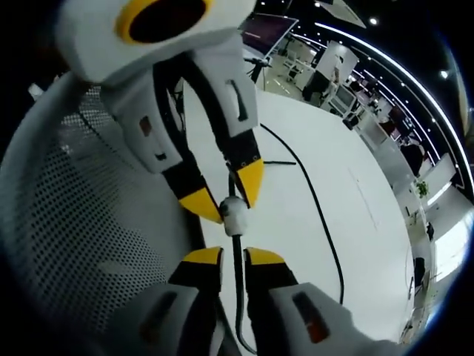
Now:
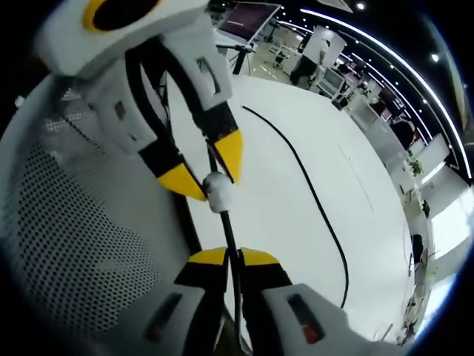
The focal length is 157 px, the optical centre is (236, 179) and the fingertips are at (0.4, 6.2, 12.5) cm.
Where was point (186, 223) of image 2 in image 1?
[195, 235]
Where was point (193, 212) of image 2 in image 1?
[204, 226]
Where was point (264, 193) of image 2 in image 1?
[275, 213]
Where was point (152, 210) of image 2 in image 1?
[162, 217]
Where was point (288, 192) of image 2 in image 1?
[297, 213]
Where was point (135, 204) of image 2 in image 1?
[145, 209]
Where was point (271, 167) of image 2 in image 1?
[283, 188]
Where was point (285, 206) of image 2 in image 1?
[293, 227]
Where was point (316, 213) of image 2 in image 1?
[322, 235]
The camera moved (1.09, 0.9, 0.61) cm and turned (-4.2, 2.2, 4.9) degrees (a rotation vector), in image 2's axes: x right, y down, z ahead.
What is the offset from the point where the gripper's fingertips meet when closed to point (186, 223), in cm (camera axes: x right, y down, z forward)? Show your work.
In image 1: (195, 235)
Lens distortion: small
Corrected for the turn = (195, 235) rotated by (4.2, -2.2, -4.9) degrees = (194, 226)
Shift in x = 194 - 186 = 8 px, too small to triangulate
Depth by eye ≈ 23.0 cm
Right of the camera ≈ -7.9 cm
Down from the camera ≈ 6.8 cm
From the fingertips = (right, down, depth) - fingertips = (-7.9, 6.8, 23.0) - (0.4, 6.2, 12.5) = (-8.3, 0.6, 10.5) cm
Between the fingers? no
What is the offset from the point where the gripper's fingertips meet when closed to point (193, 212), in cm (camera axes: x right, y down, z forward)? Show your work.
In image 1: (204, 226)
Lens distortion: small
Corrected for the turn = (204, 226) rotated by (4.2, -2.2, -4.9) degrees = (202, 217)
Shift in x = 202 - 193 = 9 px, too small to triangulate
Depth by eye ≈ 23.6 cm
Right of the camera ≈ -6.8 cm
Down from the camera ≈ 5.1 cm
From the fingertips = (right, down, depth) - fingertips = (-6.8, 5.1, 23.6) - (0.4, 6.2, 12.5) = (-7.2, -1.1, 11.1) cm
Between the fingers? no
